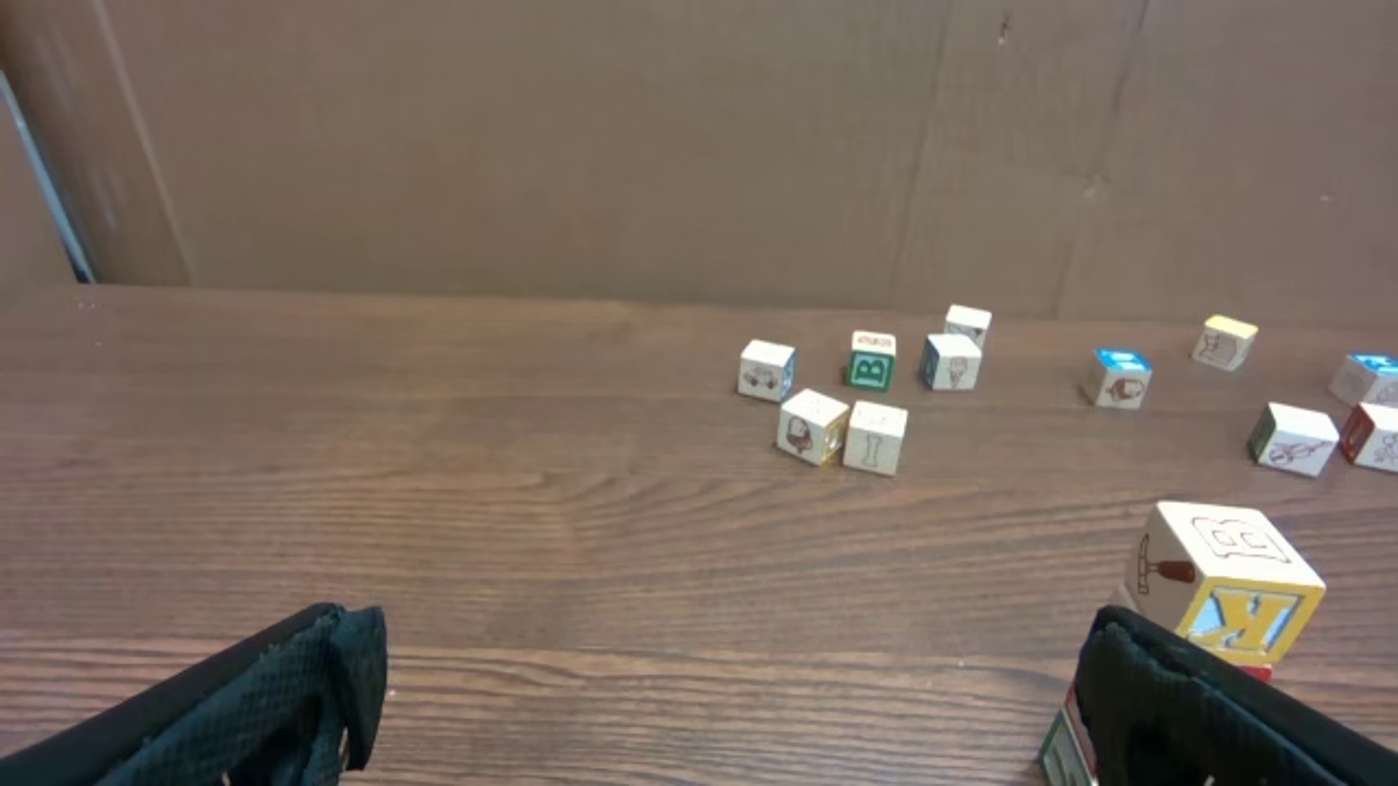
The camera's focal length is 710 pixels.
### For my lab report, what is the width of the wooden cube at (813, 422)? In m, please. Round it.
0.04 meters.

